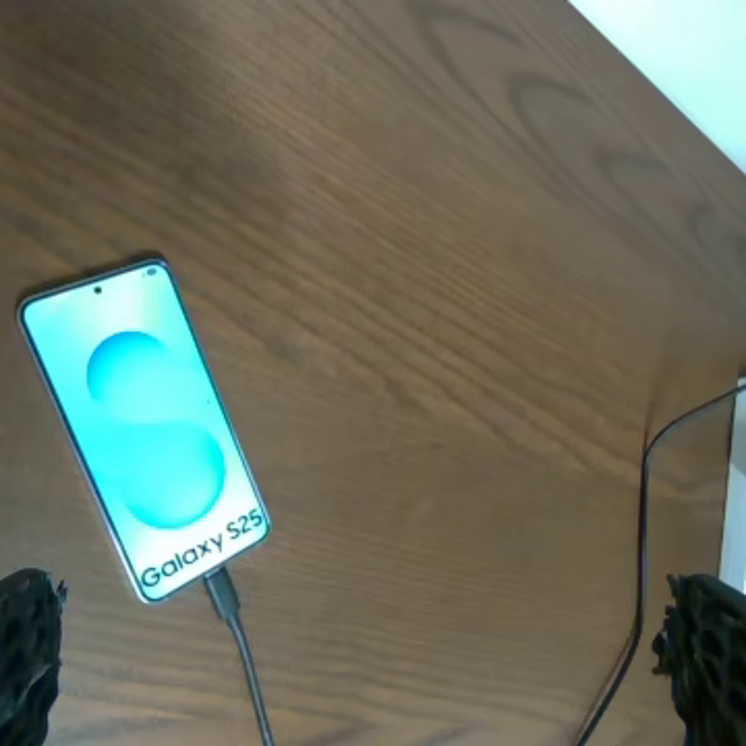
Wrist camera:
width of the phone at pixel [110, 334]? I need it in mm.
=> 67 mm.
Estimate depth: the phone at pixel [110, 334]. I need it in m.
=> 0.296 m.
